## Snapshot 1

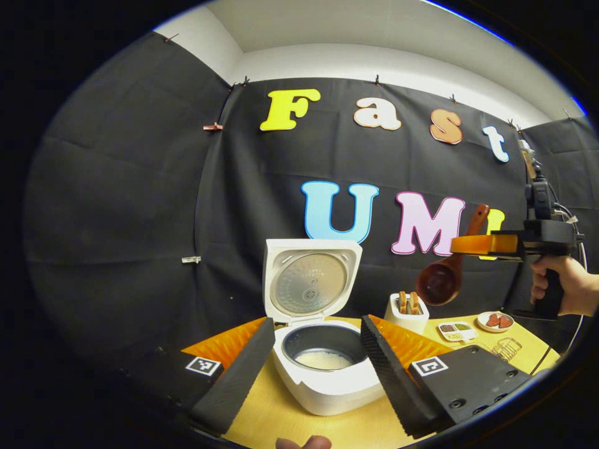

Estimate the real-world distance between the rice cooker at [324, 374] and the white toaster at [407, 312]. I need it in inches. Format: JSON {"value_in": 14.6}
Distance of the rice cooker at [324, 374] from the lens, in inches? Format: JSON {"value_in": 11.3}
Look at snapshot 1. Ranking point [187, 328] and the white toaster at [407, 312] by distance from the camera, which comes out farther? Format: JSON {"value": "point [187, 328]"}
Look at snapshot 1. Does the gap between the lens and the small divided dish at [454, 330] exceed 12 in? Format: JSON {"value": true}
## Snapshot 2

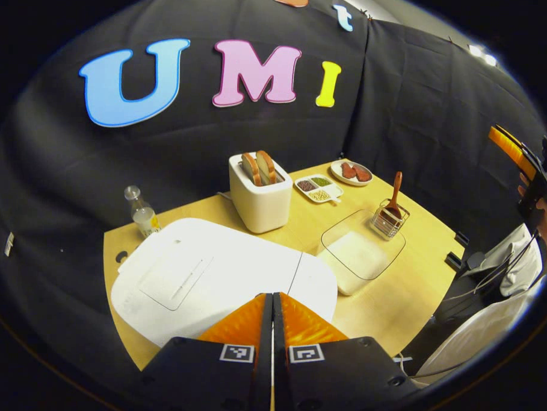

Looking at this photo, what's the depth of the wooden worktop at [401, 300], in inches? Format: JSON {"value_in": 14.2}
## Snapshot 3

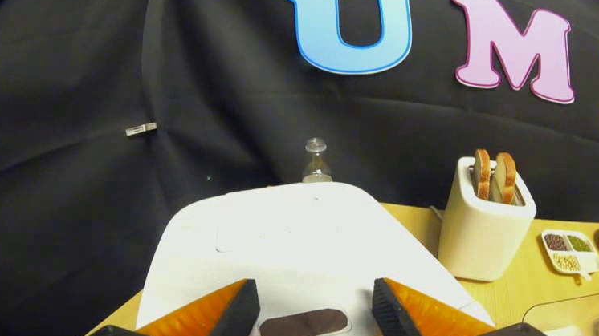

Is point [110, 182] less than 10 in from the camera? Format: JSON {"value": false}
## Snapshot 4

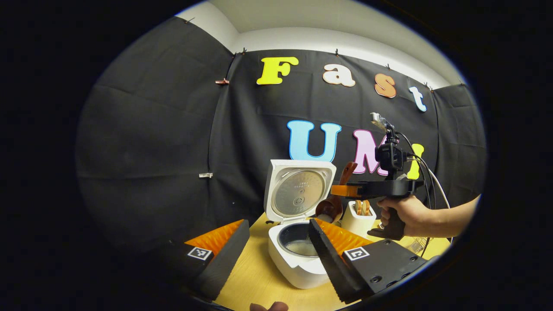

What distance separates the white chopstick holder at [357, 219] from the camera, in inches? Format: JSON {"value_in": 18.0}
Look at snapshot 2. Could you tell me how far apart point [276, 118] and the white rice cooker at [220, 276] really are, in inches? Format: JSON {"value_in": 25.5}
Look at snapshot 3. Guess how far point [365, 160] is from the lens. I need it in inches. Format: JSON {"value_in": 24.7}
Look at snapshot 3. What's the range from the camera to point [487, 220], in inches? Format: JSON {"value_in": 10.8}
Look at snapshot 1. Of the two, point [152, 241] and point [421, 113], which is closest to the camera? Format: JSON {"value": "point [152, 241]"}
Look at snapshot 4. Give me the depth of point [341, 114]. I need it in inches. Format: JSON {"value_in": 29.8}
